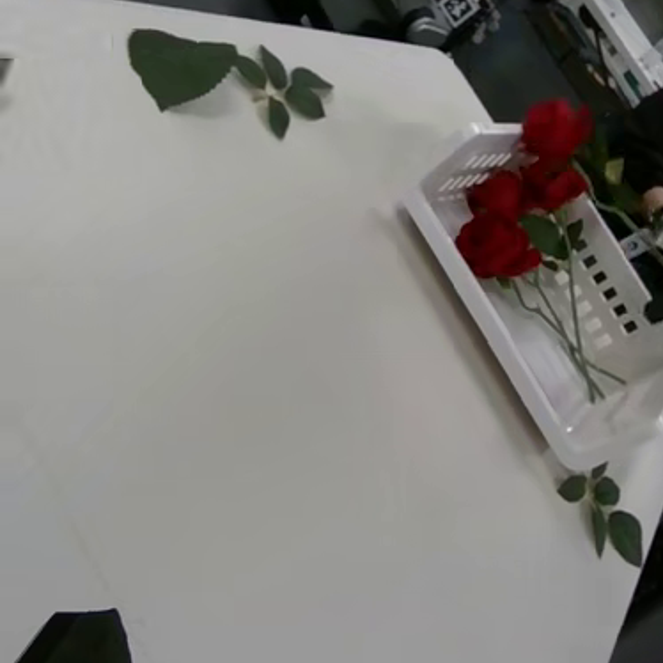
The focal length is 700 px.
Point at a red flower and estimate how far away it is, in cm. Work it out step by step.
Position in the image: (483, 243)
Edges: (475, 216), (514, 275)
Size in pixels = √((514 - 475)² + (275 - 216)²) = 71 px
Real size ≈ 8.0 cm
Depth = focal length · real size / size in pixels = 700 · 8.0 / 71 = 78.9 cm
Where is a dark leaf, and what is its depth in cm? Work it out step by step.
Position in the image: (169, 70)
Edges: (132, 64), (219, 81)
Size in pixels = √((219 - 132)² + (81 - 64)²) = 89 px
Real size ≈ 6.9 cm
Depth = focal length · real size / size in pixels = 700 · 6.9 / 89 = 54.3 cm
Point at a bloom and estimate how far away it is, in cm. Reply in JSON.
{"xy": [504, 192], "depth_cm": 82.7}
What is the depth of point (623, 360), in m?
0.901
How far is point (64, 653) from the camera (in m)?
0.090
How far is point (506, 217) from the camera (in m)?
0.787
